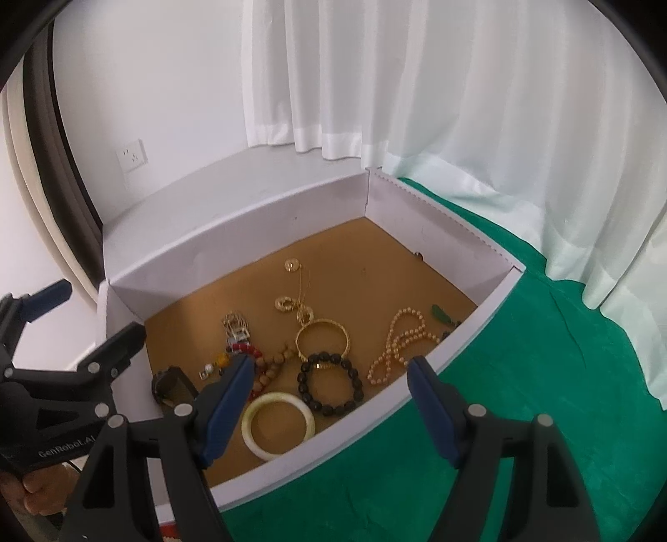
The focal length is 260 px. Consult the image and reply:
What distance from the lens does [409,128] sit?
452 millimetres

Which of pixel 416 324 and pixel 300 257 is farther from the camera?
pixel 300 257

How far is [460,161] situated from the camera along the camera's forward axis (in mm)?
460

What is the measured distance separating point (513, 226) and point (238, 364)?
1.906 feet

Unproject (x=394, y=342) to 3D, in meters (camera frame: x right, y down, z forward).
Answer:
(0.080, 0.069, 0.310)

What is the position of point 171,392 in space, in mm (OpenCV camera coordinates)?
(-201, 131, 259)

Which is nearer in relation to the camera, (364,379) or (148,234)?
(364,379)

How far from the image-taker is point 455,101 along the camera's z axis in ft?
1.260

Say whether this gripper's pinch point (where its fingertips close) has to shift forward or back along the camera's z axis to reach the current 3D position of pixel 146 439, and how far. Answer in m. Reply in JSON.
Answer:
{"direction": "back", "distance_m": 0.072}

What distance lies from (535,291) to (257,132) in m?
0.945

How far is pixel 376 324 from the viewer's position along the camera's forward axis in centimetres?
33.3

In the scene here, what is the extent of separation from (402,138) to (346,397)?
1.682 ft

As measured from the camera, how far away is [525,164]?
35.3 cm

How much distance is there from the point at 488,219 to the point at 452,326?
0.315 metres

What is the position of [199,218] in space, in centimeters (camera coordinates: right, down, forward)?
(-30.2, -16.0, 52.2)

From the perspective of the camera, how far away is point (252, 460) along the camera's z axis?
22.1 cm

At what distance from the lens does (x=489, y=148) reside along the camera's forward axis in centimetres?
39.4

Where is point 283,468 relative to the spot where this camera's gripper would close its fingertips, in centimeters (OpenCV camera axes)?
(-3.2, 8.3, 0.9)

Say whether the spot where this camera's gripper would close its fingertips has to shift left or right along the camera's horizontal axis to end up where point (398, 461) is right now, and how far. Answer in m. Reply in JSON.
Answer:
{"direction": "right", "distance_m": 0.068}

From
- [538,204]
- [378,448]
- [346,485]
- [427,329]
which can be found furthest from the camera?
[538,204]

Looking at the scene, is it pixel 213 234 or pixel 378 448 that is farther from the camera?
pixel 213 234

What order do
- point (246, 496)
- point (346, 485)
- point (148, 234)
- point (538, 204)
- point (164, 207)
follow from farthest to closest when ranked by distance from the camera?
1. point (164, 207)
2. point (148, 234)
3. point (538, 204)
4. point (346, 485)
5. point (246, 496)

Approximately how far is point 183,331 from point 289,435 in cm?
20.8

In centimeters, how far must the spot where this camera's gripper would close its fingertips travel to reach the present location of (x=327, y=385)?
17.0

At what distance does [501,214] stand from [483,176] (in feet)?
0.302

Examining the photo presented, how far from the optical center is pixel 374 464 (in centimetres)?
21.4

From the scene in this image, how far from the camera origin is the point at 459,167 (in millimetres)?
470
